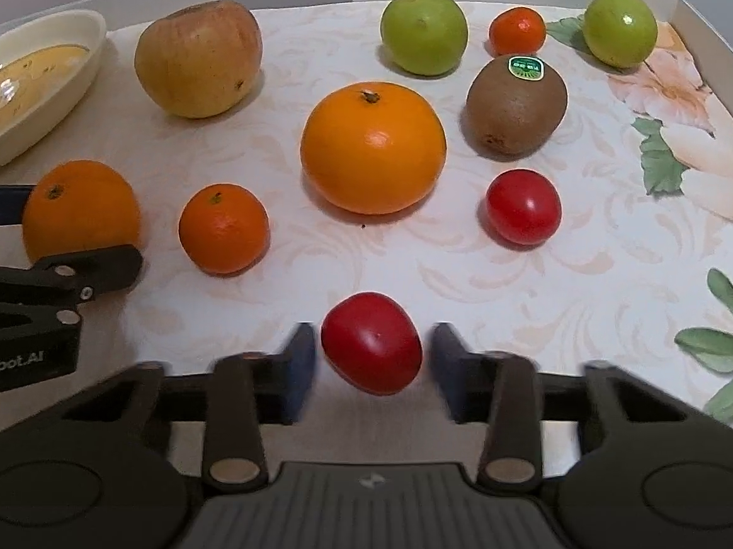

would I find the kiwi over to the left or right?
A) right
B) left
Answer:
A
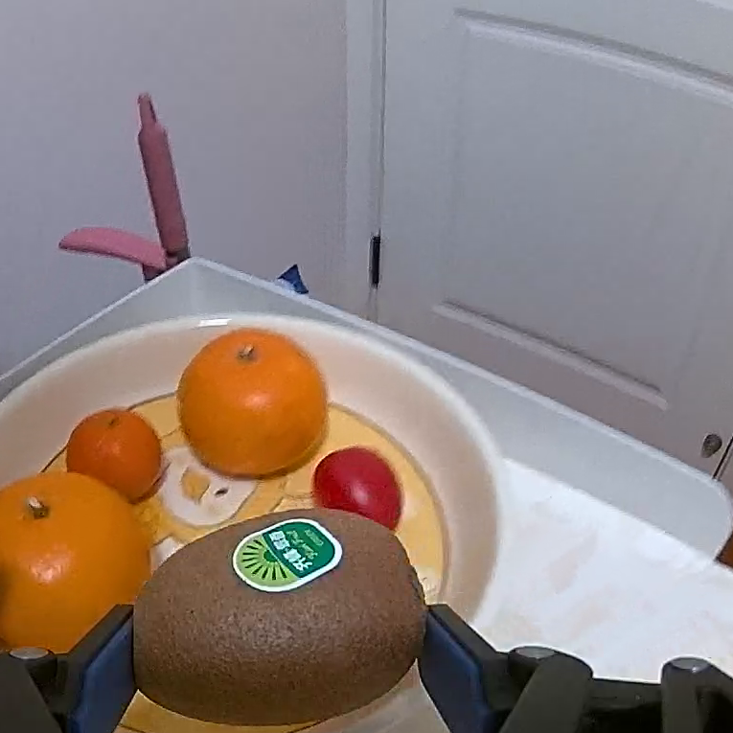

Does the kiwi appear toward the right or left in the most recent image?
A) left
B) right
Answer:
A
